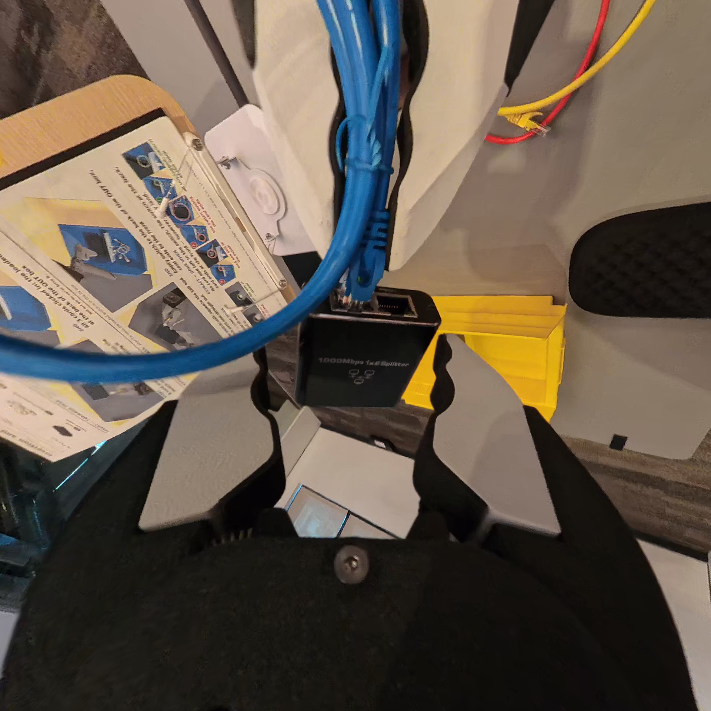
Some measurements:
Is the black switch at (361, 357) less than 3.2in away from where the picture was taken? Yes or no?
No.

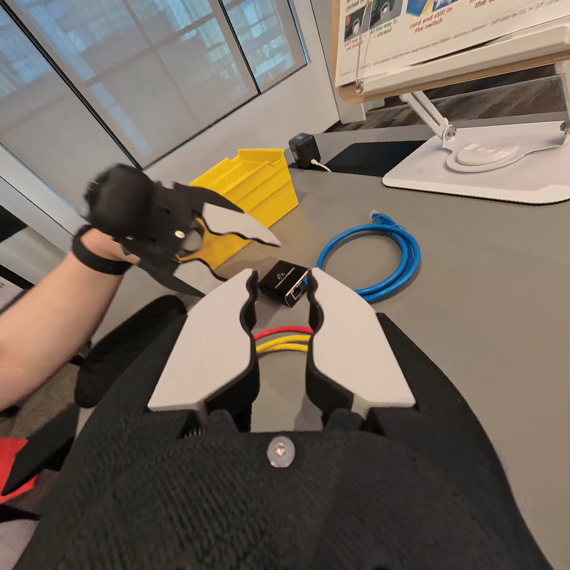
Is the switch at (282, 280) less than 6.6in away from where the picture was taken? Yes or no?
No.

